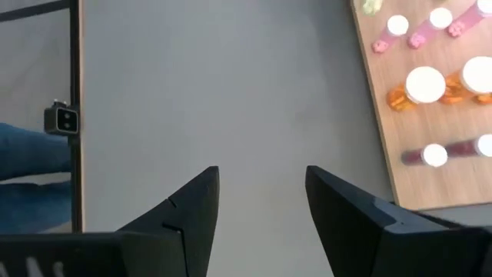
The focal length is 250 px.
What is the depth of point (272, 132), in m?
0.43
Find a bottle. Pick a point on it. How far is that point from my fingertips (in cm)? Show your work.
Where the fingertips would meet: at (267, 181), depth ≈ 10.9 cm
Bottle: at (423, 89), depth ≈ 30.2 cm
Forward = object depth - fingertip depth = 30.2 - 10.9 = 19.3 cm
Right of the fingertips ≈ 21.1 cm
Down from the fingertips ≈ -7.9 cm
Total distance = sqrt(forward^2 + right^2 + down^2) = sqrt(19.3^2 + 21.1^2 + (-7.9)^2) = 29.7 cm
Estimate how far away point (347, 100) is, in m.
0.42
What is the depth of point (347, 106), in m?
0.42
